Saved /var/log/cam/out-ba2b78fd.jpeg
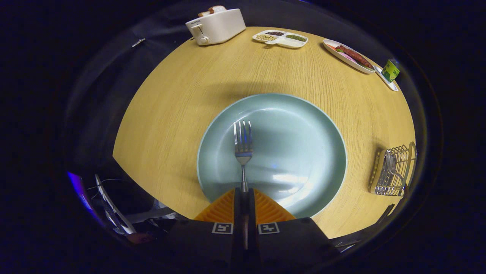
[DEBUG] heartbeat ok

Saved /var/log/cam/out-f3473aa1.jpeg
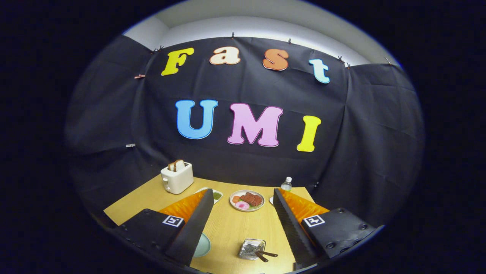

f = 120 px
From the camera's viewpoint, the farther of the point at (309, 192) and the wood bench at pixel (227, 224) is the point at (309, 192).
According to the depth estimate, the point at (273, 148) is 86 cm from the camera.
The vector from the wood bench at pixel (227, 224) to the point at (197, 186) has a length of 43 cm.
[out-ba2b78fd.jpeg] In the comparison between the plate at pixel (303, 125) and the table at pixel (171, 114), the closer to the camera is the plate.
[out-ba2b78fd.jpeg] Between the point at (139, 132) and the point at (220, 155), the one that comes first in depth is the point at (220, 155).
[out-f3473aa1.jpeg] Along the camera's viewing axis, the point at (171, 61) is 69 cm out.
